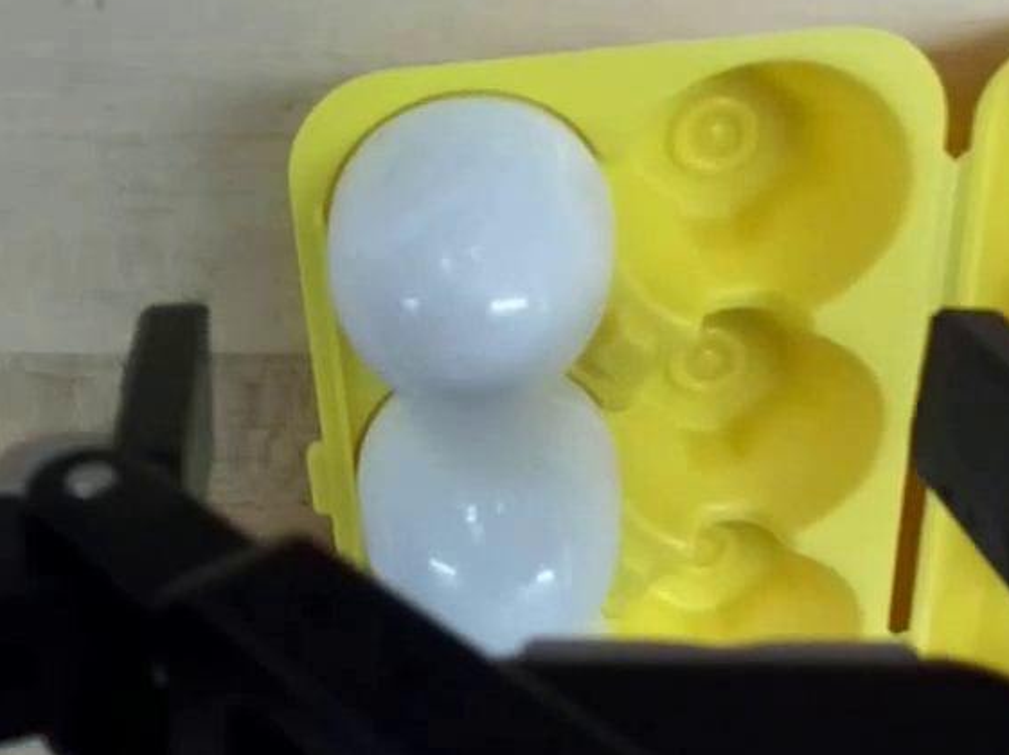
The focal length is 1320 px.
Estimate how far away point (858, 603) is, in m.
0.247
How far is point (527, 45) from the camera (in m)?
0.229
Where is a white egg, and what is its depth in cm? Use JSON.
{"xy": [484, 470], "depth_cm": 20.9}
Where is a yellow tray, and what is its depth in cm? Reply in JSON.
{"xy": [804, 218], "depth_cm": 22.6}
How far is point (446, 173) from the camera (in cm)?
19.1
